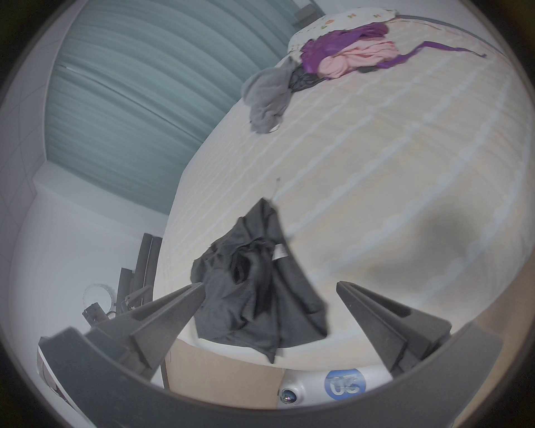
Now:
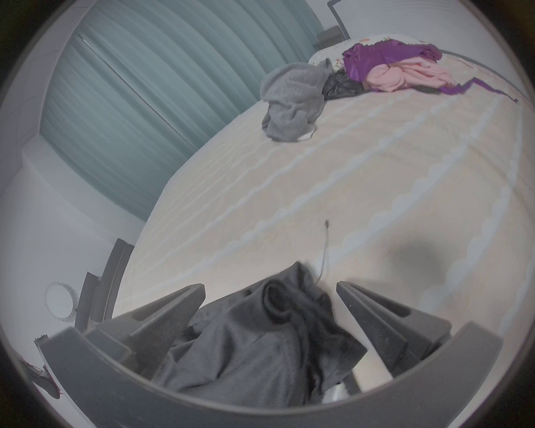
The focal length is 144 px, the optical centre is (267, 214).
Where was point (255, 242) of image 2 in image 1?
[246, 197]
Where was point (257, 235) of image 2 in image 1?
[247, 193]
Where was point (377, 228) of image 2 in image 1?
[297, 178]
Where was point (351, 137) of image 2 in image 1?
[298, 126]
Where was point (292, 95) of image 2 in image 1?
[261, 101]
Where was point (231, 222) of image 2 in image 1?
[235, 190]
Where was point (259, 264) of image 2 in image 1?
[248, 207]
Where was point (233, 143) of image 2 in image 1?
[232, 135]
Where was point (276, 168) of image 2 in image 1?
[257, 153]
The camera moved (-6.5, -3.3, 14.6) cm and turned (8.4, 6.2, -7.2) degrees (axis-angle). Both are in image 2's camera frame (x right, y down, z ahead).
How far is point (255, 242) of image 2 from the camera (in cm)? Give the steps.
Match in image 1: (246, 197)
Lens distortion: small
Corrected for the turn = (246, 197) rotated by (-8.4, -6.2, 7.2) degrees = (231, 215)
Parallax in y = 215 - 242 = -27 px
Pixels from centre = 215 - 214 = 1 px
Depth = (focal length * move down - pixels from centre * move ahead) / parallax = (144 * (-3.3) - 1 * 14.6) / (-27) = (-475.2 - 14.6) / (-27) = -489.8 / (-27) = 18.1 cm
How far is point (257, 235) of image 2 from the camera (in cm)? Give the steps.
Match in image 1: (247, 193)
Lens distortion: small
Corrected for the turn = (247, 193) rotated by (-8.4, -6.2, 7.2) degrees = (233, 211)
Parallax in x = 233 - 257 = -24 px
Pixels from centre = 233 - 267 = -34 px
Depth = (focal length * move right - pixels from centre * move ahead) / parallax = (144 * (-6.5) - (-34) * 14.6) / (-24) = (-936 - (-496.4)) / (-24) = -439.6 / (-24) = 18.3 cm
